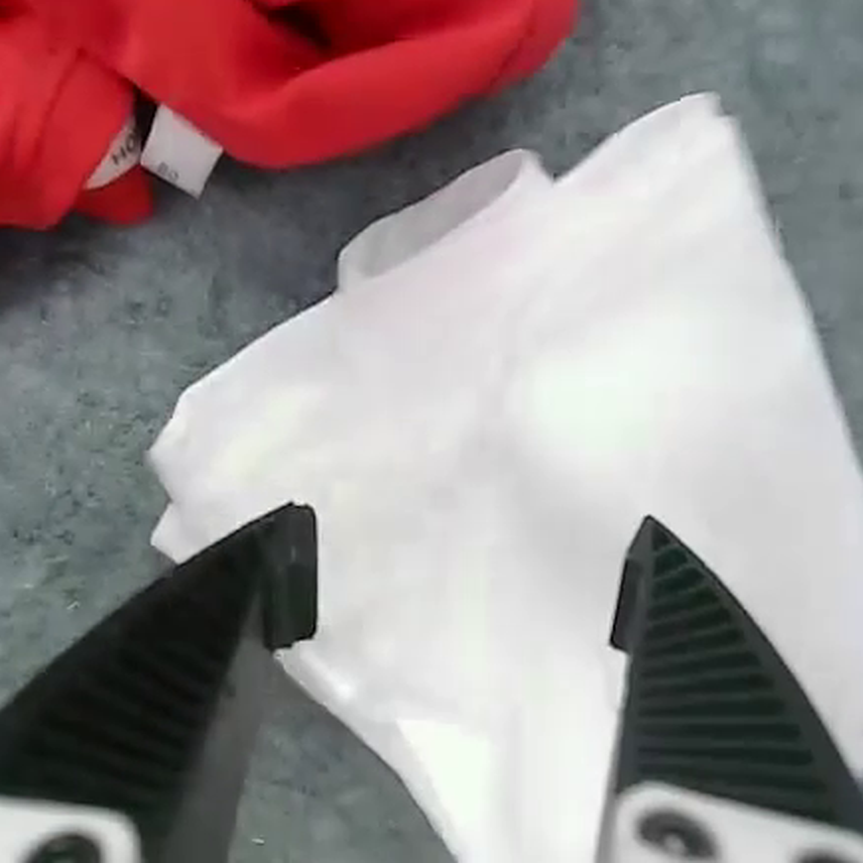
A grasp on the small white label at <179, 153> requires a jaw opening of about 0.014 meters.
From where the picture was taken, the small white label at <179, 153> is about 0.180 meters away.
